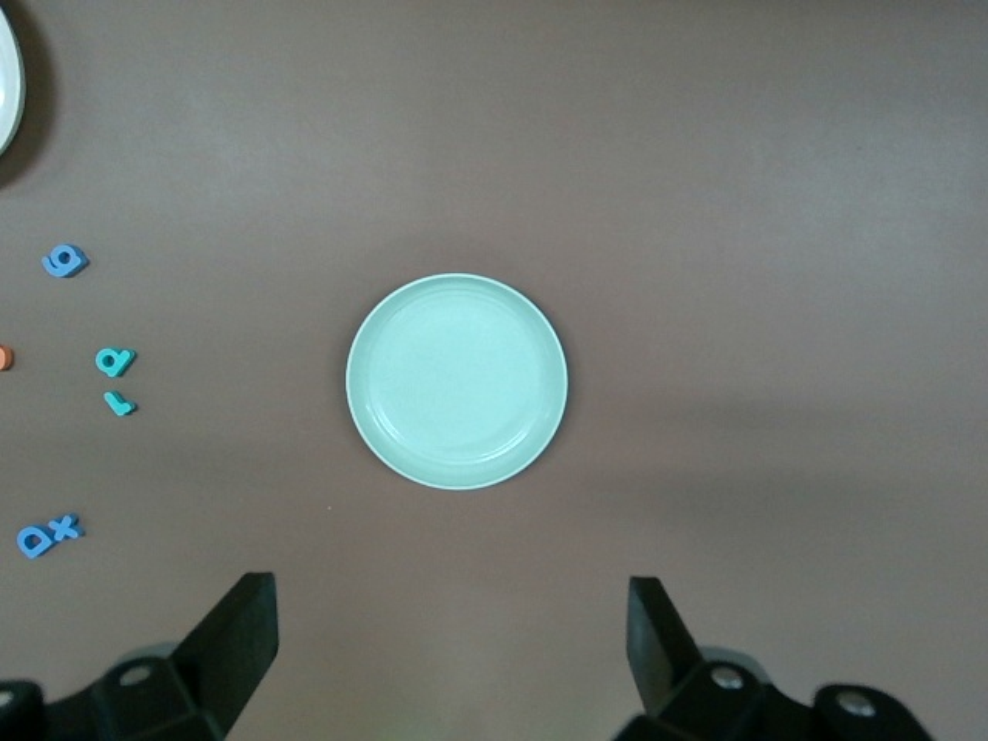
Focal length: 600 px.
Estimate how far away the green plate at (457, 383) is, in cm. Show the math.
True size ~ 20.1 cm
Edges: (346, 382), (568, 382)
Apparent size = 568 - 346 = 222 px
Distance from the camera = focal length * true size / apparent size = 600 * 20.1 / 222 = 54.3 cm
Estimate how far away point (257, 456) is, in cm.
58.0
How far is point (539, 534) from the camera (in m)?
0.590
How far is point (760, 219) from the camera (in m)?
0.531
